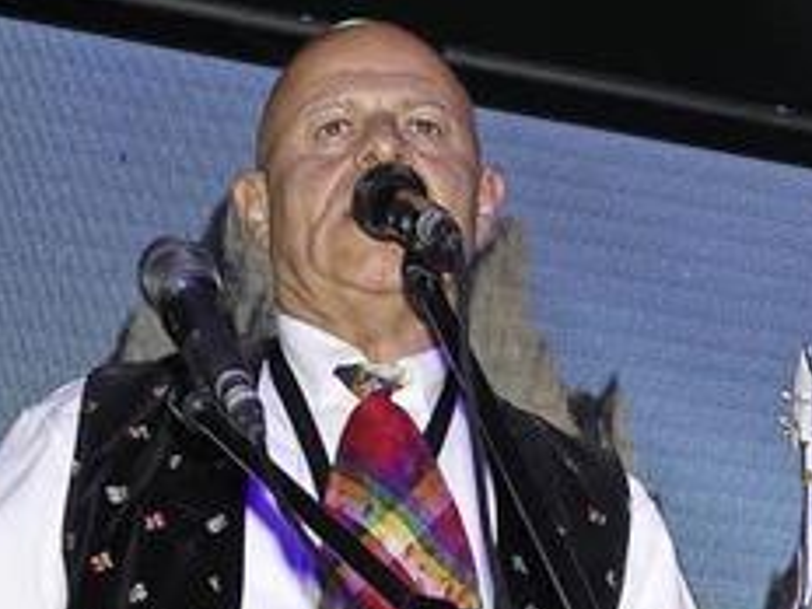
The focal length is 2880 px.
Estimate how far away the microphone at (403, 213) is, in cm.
260.2
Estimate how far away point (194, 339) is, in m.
2.484
